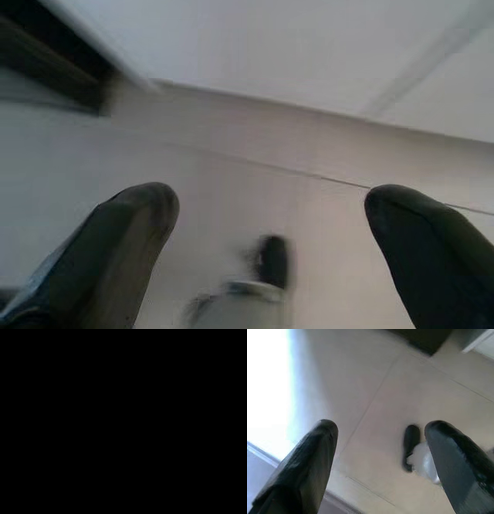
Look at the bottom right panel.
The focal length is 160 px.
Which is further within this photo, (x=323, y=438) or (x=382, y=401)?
(x=382, y=401)

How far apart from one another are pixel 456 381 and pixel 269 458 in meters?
0.86

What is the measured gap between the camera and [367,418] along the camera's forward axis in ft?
2.15

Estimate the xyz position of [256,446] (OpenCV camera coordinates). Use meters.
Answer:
(-0.514, 0.110, 0.699)

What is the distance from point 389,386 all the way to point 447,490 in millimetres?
603

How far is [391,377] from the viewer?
0.66 metres

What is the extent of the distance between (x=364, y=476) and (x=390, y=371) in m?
0.46

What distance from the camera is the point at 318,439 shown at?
7.3cm

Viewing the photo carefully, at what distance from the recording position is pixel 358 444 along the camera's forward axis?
657 mm

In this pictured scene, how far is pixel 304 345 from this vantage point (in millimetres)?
796

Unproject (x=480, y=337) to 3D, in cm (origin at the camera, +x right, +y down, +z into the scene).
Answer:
(38.1, -29.4, 53.9)

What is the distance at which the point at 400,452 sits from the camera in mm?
645

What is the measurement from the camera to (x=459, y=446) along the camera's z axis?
67mm

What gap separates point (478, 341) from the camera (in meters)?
0.56

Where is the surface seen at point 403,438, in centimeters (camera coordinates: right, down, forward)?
(13.1, 7.0, 63.5)

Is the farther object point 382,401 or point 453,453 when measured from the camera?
point 382,401

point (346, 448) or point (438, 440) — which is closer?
point (438, 440)

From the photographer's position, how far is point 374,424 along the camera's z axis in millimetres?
653

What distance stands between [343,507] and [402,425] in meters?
0.43

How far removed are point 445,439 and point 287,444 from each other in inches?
28.91

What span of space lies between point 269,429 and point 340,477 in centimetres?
37.7
